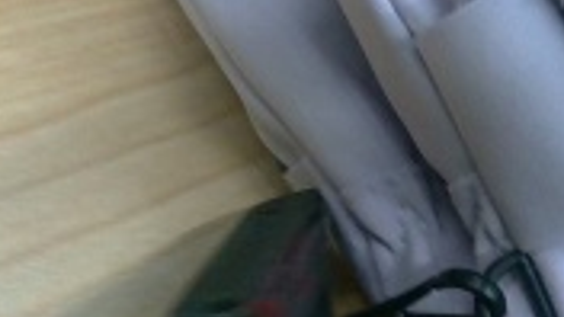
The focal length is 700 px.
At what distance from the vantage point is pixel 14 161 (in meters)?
0.111

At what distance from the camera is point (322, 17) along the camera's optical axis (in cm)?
9.5

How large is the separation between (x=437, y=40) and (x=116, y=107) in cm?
5.8

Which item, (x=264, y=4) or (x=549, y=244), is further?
(x=264, y=4)

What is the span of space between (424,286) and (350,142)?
0.022 meters

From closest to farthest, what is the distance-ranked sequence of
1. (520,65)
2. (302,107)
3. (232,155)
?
(520,65) < (302,107) < (232,155)

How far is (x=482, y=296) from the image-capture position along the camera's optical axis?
0.080m

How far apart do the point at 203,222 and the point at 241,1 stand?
34 mm

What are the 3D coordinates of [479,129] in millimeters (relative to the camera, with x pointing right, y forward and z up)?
(22, 78, 3)

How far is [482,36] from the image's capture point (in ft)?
0.251

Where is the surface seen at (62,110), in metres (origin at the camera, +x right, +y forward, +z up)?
(-0.032, 0.116, 0.007)

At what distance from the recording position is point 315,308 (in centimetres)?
8.6

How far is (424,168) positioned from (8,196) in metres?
0.059

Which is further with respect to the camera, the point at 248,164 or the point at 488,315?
the point at 248,164

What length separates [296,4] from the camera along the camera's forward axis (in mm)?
96

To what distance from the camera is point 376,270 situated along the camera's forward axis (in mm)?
93

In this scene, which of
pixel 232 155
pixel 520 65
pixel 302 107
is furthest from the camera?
pixel 232 155

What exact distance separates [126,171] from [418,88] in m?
0.050

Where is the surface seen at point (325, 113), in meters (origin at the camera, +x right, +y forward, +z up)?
(0.006, 0.095, 0.006)

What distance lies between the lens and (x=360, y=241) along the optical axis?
9.5cm

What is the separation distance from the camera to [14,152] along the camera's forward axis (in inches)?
4.38

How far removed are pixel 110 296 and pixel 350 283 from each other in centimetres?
3.4

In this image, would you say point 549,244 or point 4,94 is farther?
point 4,94
